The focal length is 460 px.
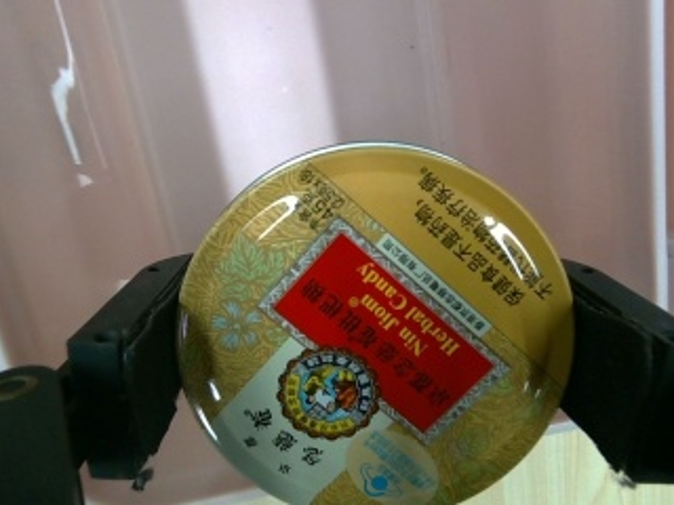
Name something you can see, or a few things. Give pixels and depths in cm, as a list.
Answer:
- round gold tin (375, 325): 6.8 cm

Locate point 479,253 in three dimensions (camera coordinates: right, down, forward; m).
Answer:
(0.021, 0.000, 0.067)

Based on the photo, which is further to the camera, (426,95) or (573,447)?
(573,447)

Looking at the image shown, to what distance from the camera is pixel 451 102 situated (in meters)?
0.219

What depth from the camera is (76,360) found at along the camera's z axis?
6.0 centimetres

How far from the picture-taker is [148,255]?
0.221m

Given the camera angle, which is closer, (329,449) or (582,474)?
(329,449)

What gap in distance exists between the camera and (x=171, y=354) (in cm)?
7.4

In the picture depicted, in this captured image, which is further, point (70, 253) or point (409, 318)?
point (70, 253)

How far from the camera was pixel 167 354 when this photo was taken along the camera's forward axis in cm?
7.2

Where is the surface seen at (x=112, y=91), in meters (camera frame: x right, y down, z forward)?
(-0.102, -0.073, 0.203)

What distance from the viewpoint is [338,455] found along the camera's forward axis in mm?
72

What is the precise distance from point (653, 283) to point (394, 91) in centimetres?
14.2

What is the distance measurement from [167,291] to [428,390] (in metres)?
0.045

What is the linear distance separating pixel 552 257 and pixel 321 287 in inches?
1.37

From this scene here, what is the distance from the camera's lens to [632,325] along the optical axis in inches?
2.56

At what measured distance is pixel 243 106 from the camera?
0.211 meters
